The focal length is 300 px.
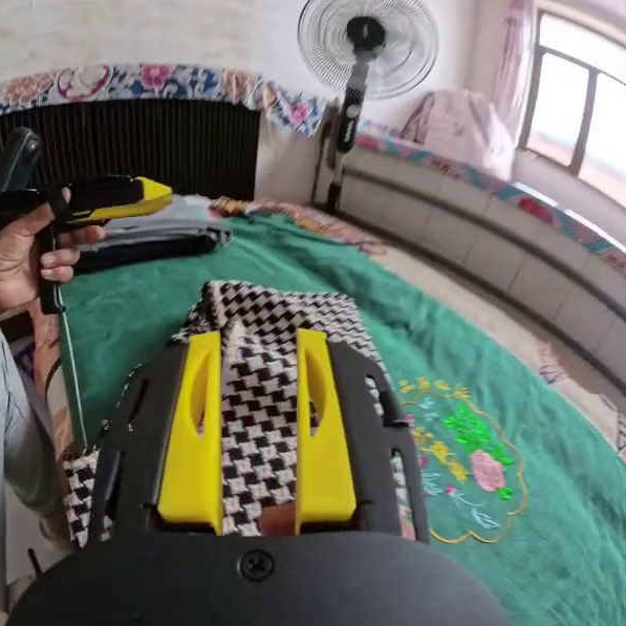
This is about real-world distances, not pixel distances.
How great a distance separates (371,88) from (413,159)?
461 mm

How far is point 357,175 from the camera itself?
1658 millimetres

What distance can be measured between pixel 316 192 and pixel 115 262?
1410 millimetres

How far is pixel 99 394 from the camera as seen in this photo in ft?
1.232

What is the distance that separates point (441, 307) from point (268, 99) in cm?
120.7

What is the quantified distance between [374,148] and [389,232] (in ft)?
1.576

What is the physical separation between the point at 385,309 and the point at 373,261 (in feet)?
0.902

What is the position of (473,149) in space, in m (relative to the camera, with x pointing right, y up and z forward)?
(1.280, 1.277, 1.976)

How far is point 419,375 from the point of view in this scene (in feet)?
1.942

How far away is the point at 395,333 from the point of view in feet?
2.307

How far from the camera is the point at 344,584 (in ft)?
0.126

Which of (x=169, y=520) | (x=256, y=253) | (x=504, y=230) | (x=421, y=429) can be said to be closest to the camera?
(x=169, y=520)

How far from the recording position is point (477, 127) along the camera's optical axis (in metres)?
1.971

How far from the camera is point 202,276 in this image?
732mm

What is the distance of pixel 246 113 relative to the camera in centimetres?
115.5

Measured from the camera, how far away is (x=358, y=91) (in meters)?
1.115

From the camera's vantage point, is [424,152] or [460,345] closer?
[460,345]

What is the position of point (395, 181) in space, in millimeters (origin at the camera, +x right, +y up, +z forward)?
(465, 716, 1531)

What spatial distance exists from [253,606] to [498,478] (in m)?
0.555

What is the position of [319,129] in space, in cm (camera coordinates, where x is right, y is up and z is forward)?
(6.7, 108.5, 158.9)

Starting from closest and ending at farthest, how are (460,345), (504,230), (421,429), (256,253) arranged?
(421,429) → (460,345) → (256,253) → (504,230)

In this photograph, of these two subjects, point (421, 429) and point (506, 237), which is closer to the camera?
point (421, 429)

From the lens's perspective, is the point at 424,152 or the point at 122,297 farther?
the point at 424,152
